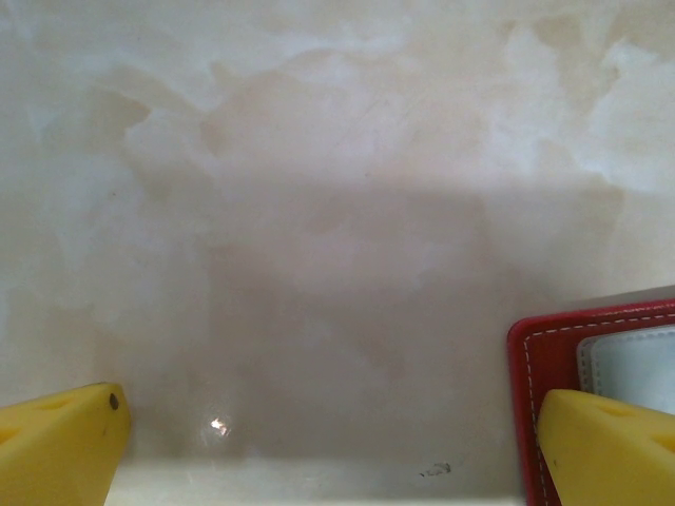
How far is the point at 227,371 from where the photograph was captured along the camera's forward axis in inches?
3.79

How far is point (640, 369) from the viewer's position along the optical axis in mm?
91

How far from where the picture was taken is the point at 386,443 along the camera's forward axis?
0.098 m

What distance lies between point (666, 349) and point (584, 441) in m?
0.032

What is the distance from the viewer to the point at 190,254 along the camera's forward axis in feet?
0.307

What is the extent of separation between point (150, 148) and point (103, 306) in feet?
0.124

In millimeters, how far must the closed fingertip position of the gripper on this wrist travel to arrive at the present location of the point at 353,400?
6

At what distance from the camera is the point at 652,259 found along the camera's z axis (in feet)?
0.306

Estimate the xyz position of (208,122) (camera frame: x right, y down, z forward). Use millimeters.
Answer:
(-27, -29, 91)

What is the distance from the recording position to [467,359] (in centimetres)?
9.6

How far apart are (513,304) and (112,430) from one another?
0.093m

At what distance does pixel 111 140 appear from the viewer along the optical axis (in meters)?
0.091

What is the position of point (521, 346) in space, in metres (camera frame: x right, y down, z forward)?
(0.044, 0.021, 0.094)

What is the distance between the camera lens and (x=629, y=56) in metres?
0.089

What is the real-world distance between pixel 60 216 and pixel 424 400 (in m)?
0.093

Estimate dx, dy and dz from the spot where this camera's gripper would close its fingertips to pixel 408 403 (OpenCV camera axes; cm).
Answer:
(1.7, 0.0, 0.3)

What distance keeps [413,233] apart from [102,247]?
0.231 ft

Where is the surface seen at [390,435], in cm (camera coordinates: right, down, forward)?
(1.4, 4.2, 9.8)

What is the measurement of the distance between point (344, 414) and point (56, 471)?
0.057 metres

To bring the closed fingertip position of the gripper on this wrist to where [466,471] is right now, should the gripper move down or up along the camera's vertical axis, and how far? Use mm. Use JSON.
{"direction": "down", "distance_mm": 17}

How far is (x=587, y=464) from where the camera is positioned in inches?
3.04

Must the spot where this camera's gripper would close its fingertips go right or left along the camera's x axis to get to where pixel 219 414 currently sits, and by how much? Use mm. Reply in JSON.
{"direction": "left", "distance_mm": 27}
